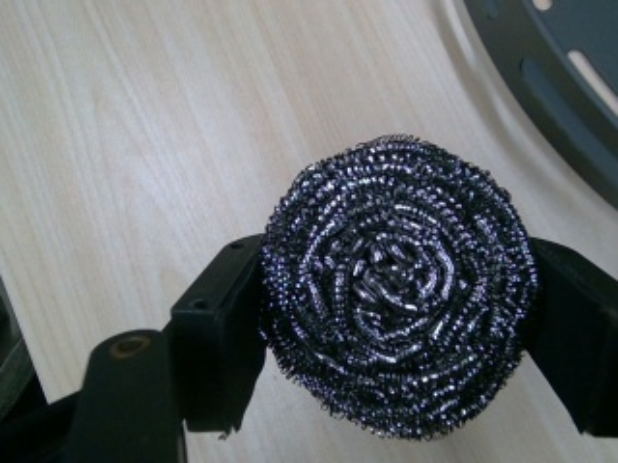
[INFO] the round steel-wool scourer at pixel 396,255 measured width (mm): 55
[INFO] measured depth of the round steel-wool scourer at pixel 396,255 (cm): 8
